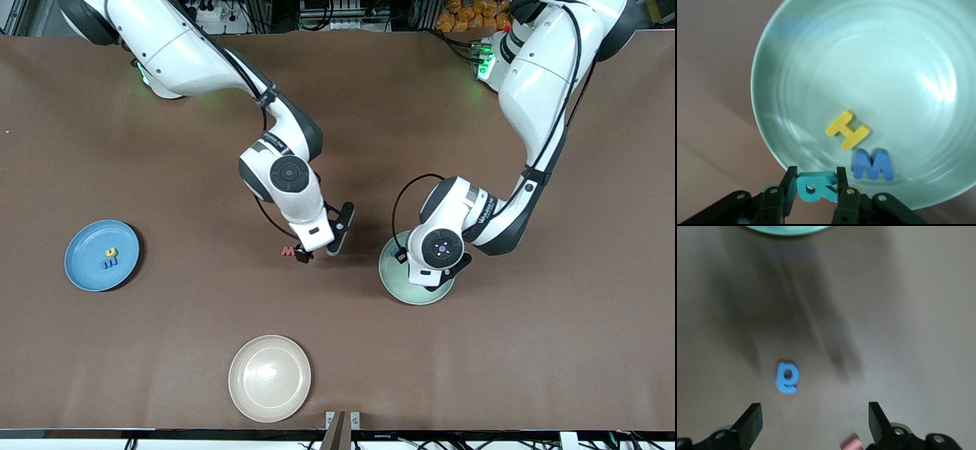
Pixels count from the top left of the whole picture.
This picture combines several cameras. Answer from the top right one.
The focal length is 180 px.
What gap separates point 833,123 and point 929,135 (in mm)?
84

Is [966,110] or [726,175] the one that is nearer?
[966,110]

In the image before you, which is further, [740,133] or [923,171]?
[740,133]

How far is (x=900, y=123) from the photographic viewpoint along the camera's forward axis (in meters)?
0.159

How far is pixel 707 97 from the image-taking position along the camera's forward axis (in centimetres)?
20.6

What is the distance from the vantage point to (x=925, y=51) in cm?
13.4

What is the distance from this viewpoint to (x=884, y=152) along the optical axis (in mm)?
169

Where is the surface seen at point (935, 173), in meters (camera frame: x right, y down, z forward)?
(0.094, 0.052, 0.158)

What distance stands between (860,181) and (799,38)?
0.483ft

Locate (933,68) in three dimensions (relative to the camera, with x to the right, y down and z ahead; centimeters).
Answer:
(8.0, -3.4, 13.6)

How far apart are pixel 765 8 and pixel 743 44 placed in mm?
40

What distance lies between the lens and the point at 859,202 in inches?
4.22

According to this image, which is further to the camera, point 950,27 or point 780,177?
point 780,177

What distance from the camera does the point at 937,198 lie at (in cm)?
15.1

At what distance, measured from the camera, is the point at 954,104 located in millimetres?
141

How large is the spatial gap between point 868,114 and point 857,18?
0.260 ft

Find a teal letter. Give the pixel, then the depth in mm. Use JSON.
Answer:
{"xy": [816, 186], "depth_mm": 142}

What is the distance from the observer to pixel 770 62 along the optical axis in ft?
0.498
